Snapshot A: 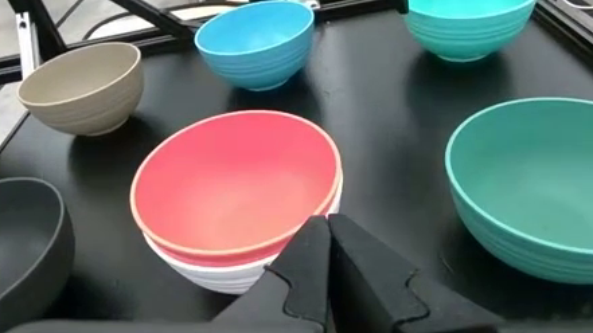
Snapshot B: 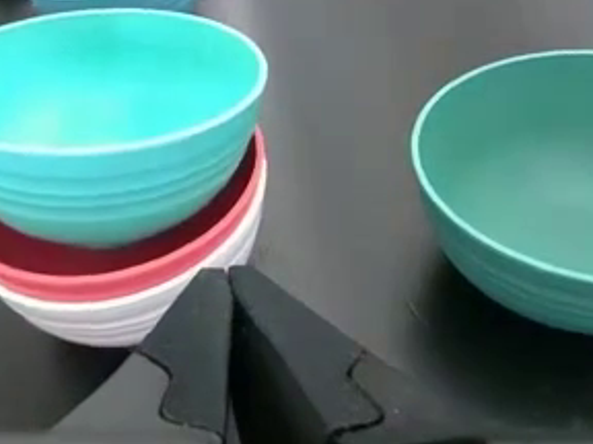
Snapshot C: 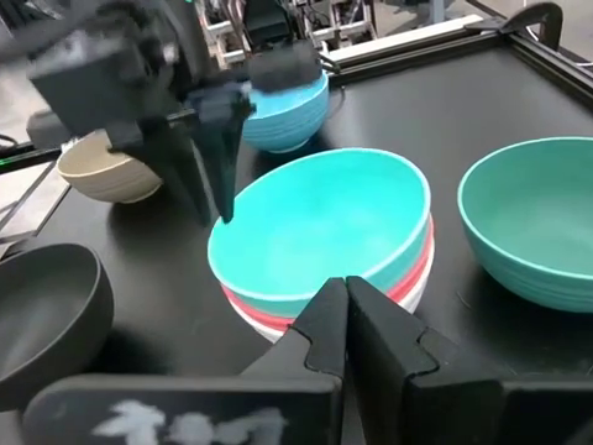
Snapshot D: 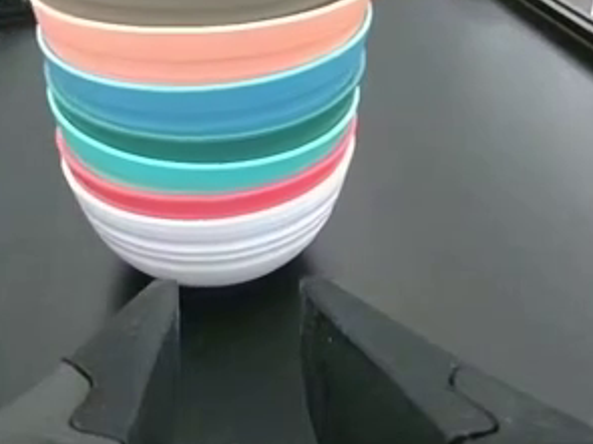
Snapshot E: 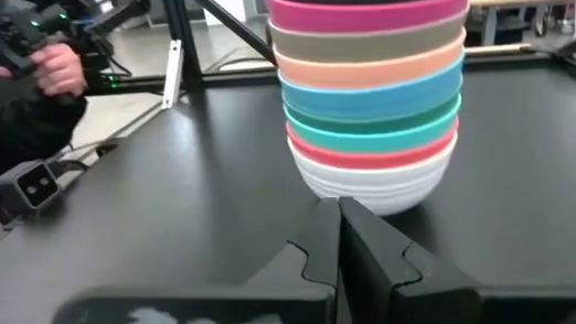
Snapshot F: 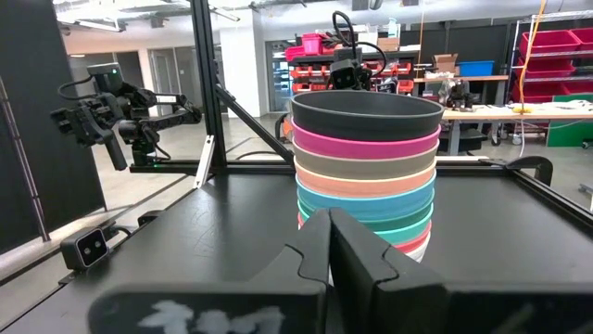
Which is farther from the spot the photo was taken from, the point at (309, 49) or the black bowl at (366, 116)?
point at (309, 49)

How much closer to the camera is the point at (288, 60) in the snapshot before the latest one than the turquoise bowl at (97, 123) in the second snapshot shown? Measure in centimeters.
9

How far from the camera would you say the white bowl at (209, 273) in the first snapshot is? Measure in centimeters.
26

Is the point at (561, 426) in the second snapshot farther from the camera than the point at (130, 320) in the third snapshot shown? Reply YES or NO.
NO

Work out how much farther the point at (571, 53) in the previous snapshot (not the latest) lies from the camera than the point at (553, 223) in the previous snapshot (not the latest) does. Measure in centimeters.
35

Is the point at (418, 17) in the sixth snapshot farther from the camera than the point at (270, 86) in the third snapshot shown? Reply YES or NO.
YES

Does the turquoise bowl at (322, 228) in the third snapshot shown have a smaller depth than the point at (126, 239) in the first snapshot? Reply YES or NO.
YES

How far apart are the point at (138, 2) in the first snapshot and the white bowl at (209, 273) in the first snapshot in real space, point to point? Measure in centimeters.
57

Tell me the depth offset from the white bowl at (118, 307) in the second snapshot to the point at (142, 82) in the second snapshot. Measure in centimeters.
9

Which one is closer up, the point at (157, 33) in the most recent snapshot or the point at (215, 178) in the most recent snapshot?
point at (215, 178) in the most recent snapshot

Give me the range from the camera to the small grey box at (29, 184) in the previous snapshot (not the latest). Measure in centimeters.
42

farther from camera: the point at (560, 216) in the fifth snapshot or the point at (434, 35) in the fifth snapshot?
point at (560, 216) in the fifth snapshot

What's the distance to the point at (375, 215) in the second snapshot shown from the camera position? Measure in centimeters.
40

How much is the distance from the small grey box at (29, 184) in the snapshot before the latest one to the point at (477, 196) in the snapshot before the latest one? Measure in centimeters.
49

